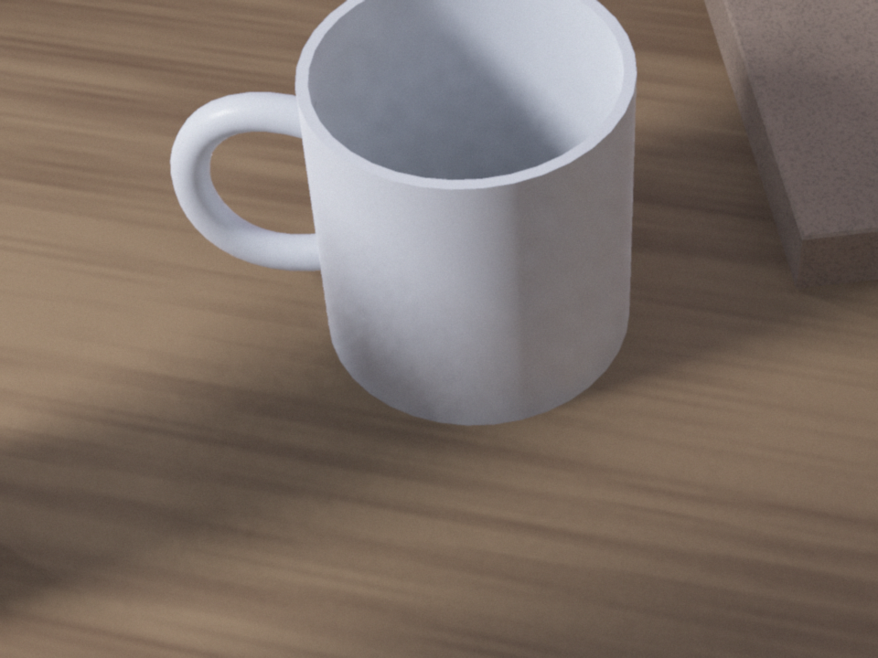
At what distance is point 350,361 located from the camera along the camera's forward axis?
510 mm

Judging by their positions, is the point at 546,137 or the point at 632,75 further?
the point at 546,137

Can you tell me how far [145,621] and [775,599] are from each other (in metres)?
0.151

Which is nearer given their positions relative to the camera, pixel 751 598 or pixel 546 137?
pixel 751 598

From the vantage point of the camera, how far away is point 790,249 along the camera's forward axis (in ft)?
1.733

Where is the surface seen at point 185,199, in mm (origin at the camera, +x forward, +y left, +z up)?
(501, 66, 33)

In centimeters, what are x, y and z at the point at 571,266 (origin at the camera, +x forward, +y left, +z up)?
(46.9, -3.2, 1.5)

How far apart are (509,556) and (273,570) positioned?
0.191ft

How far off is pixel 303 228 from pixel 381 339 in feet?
0.250

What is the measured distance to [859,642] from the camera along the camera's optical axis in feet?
1.484

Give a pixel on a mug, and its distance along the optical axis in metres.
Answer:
[442,254], 0.456 metres

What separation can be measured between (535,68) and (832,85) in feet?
0.317

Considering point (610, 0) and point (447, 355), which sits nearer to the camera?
point (447, 355)

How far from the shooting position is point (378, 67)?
504 millimetres

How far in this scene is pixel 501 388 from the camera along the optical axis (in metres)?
0.492

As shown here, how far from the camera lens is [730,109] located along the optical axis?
578 mm

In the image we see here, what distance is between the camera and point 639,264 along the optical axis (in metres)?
0.537

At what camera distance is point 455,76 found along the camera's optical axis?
1.697ft
